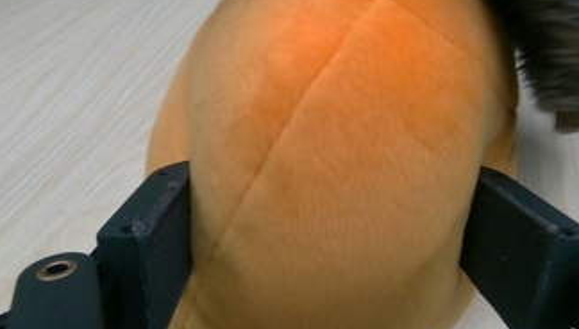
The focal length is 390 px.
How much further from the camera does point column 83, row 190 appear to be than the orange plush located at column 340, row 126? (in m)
0.135

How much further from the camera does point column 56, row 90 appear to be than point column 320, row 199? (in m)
0.204

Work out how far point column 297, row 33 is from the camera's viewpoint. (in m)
0.073

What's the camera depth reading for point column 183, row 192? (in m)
0.082

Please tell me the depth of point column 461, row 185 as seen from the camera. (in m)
0.078

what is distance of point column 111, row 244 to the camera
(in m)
0.066

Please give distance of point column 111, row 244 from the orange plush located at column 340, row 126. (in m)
0.045

